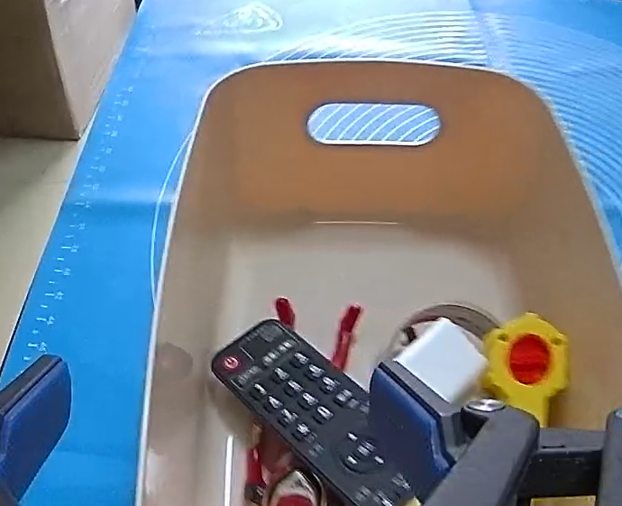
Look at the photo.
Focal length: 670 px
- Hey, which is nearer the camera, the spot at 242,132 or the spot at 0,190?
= spot at 242,132
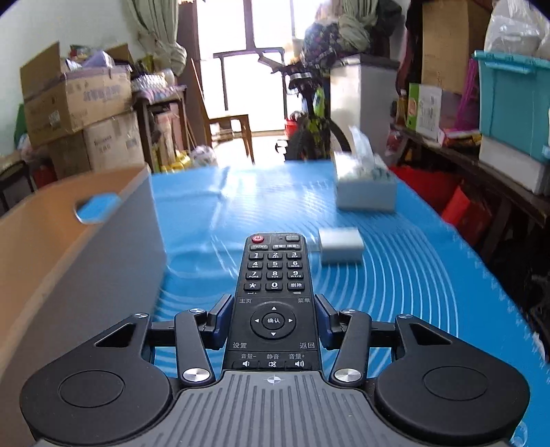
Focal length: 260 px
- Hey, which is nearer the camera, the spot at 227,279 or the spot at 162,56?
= spot at 227,279
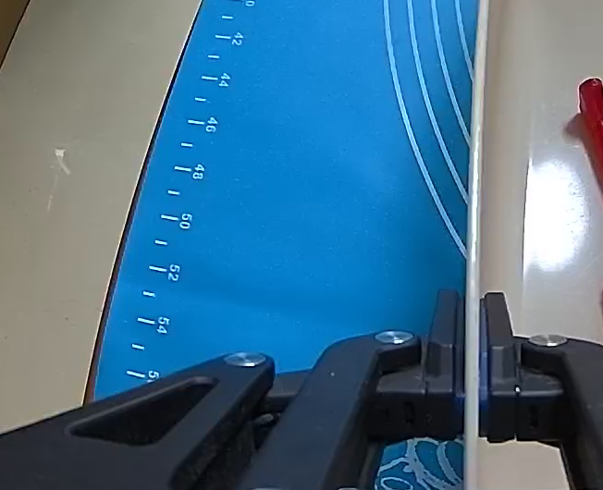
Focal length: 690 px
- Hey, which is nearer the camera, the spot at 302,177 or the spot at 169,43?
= spot at 302,177
